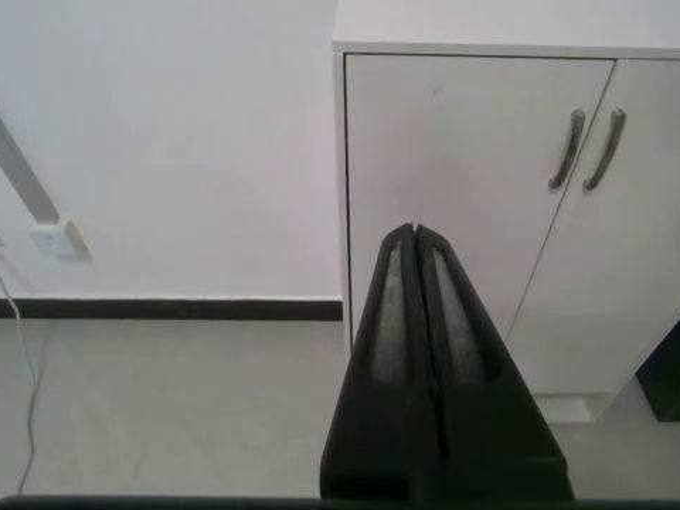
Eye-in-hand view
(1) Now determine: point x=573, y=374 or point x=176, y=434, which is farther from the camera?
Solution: Point x=176, y=434
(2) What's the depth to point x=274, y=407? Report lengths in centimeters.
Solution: 101.8 cm
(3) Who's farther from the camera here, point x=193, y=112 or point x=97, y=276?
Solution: Point x=97, y=276
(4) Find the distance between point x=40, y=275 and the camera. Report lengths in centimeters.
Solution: 109.1 cm
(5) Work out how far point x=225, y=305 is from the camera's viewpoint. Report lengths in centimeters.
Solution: 112.9 cm
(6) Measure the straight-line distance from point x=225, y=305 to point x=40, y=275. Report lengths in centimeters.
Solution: 41.1 cm
